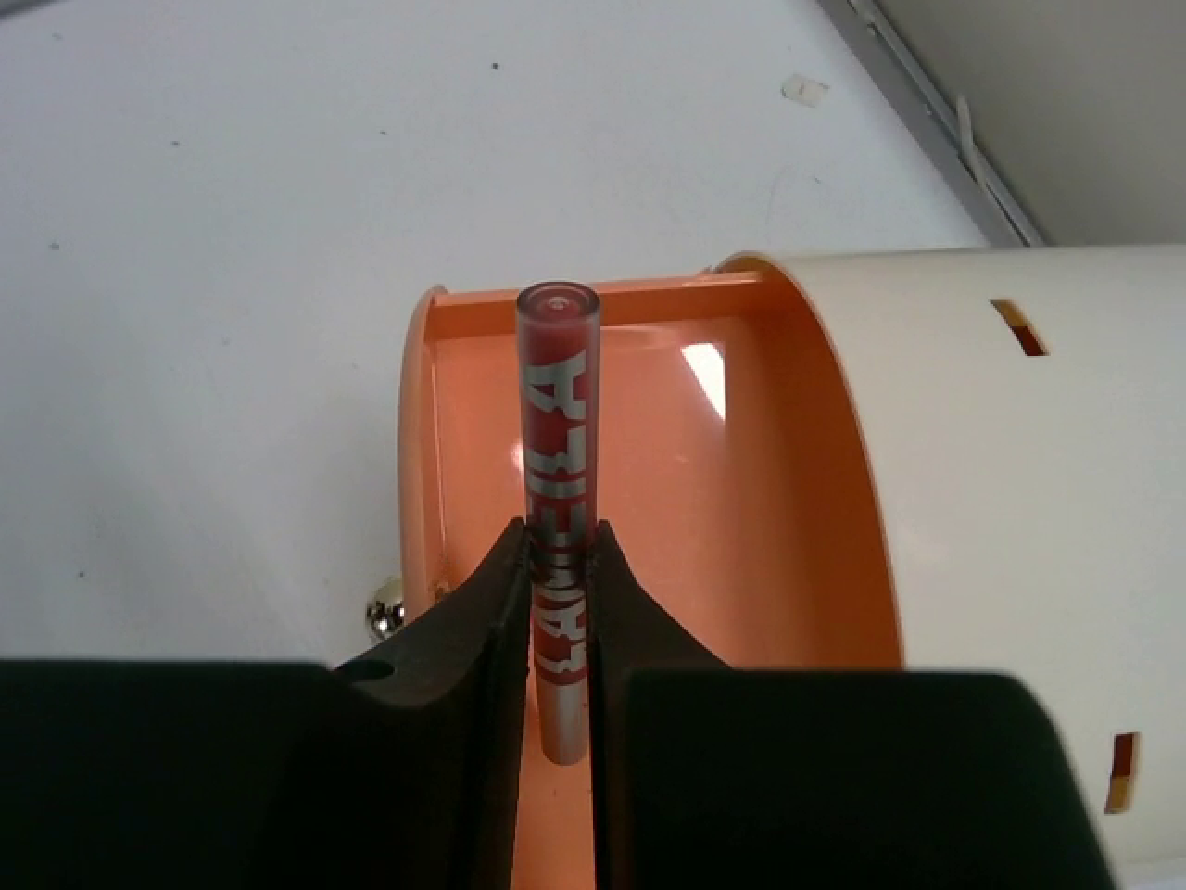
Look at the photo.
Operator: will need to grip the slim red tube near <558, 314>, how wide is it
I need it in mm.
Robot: 13 mm.
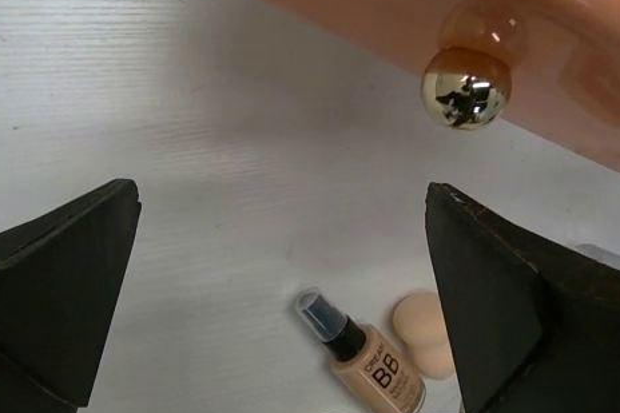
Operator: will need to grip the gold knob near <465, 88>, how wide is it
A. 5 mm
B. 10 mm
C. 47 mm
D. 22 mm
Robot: D. 22 mm
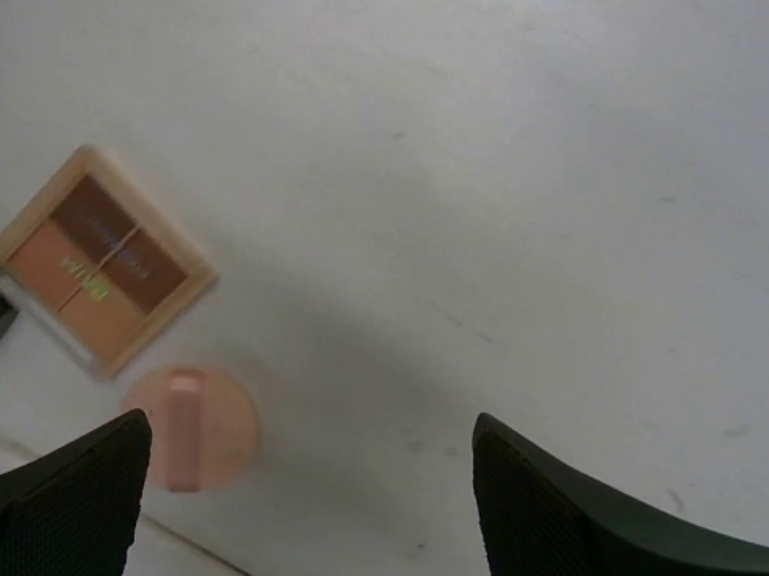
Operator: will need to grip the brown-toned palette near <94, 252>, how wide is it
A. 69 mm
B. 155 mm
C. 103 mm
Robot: A. 69 mm
